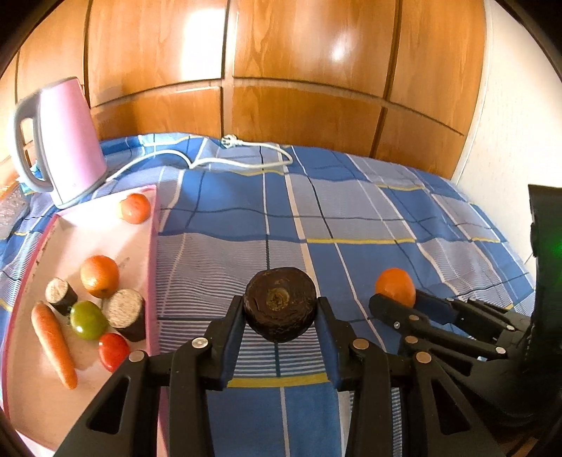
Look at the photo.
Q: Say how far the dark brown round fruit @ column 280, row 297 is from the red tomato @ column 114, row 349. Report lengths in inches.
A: 4.9 inches
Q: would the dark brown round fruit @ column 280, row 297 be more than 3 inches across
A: no
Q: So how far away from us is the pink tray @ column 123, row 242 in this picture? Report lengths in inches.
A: Around 8.1 inches.
